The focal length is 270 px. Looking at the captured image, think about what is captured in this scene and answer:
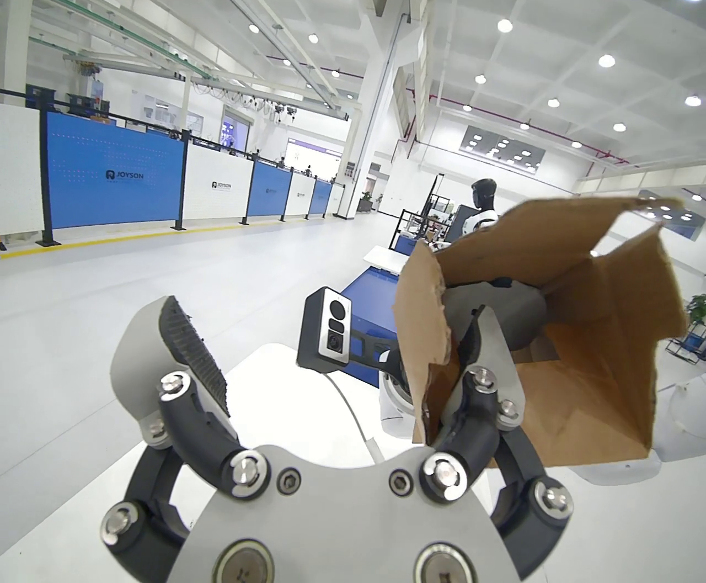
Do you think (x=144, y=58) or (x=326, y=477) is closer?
(x=326, y=477)

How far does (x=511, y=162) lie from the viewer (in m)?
6.391

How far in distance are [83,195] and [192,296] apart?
5.109ft

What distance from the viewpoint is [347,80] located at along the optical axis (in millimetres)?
6124

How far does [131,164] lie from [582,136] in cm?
834.3

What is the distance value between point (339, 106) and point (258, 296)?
5.816m

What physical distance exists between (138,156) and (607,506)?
4776 mm

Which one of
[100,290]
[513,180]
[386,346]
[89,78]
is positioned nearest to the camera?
[386,346]

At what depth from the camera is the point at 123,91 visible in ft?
15.281

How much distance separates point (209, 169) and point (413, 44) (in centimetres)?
380.6

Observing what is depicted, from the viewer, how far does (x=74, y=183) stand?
218.9 centimetres

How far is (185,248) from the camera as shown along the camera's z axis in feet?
9.485

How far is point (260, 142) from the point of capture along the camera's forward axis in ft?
20.217

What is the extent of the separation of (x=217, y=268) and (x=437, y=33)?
5.356 metres

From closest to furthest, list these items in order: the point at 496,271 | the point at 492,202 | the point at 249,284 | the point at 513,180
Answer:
the point at 496,271
the point at 492,202
the point at 249,284
the point at 513,180

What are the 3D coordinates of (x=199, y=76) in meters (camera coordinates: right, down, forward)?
(-3.052, -4.707, 5.272)

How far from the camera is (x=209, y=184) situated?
3.681m

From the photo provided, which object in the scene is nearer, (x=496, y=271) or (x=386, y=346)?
(x=496, y=271)

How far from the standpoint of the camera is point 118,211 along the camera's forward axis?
8.807 ft

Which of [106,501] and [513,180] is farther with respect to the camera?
[513,180]

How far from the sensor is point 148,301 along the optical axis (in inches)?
73.04

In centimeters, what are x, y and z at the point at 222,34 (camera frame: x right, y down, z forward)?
(-255.4, -552.8, 511.0)

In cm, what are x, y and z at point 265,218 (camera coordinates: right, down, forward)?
(-158.8, -163.0, 532.8)
